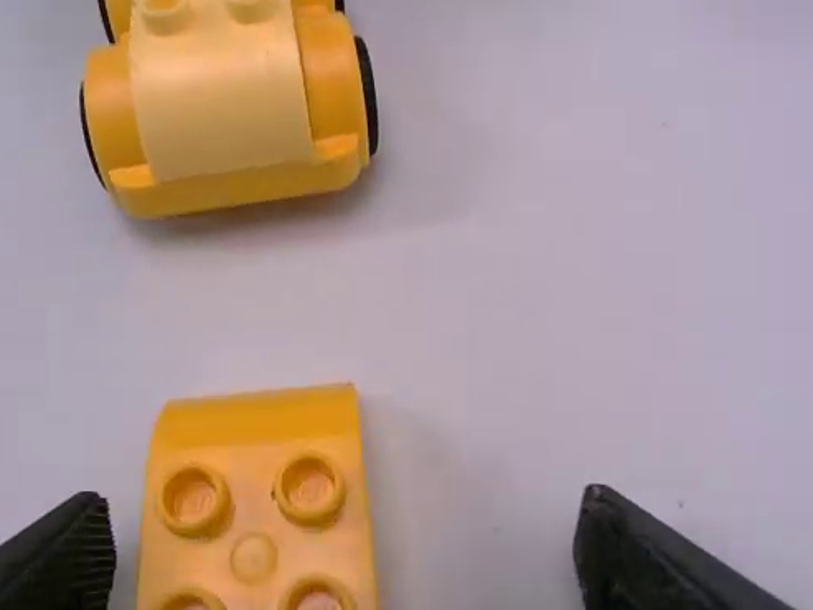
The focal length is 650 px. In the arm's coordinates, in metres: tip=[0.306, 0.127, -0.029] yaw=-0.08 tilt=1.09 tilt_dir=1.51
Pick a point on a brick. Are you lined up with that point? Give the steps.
Brick: at (254, 544)
Where the gripper would land if it went straight down: (341, 525)
Offset right in the picture ≈ -0.011 m
Offset up in the picture ≈ -0.005 m
Picture right, in the arm's axes = (cos(yaw), sin(yaw)) = (cos(-0.08), sin(-0.08)) = (0.997, -0.080)
Picture up, in the arm's axes = (-sin(yaw), cos(yaw)) = (0.080, 0.997)
Move = offset right × picture right + offset up × picture up = -0.011 × (0.997, -0.080) + (-0.005) × (0.080, 0.997) = (-0.011, -0.004) m
Target = tip + move = (0.306, 0.127) + (-0.011, -0.004) = (0.295, 0.123) m
Length of the move = √((-0.011)² + (-0.004)²) = 0.012 m
Lined up (within 0.02 m)? 0.012 < 0.02, so yes
